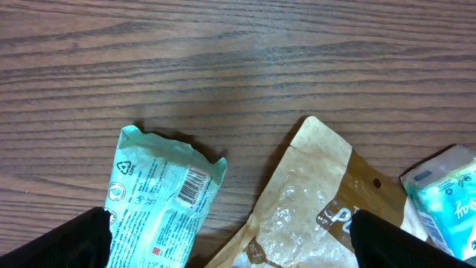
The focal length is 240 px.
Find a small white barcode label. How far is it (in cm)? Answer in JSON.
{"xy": [197, 177], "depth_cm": 16.8}
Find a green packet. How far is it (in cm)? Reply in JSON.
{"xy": [166, 179], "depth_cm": 16.6}
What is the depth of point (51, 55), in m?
0.169
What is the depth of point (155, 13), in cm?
16.4
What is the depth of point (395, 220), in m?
0.181
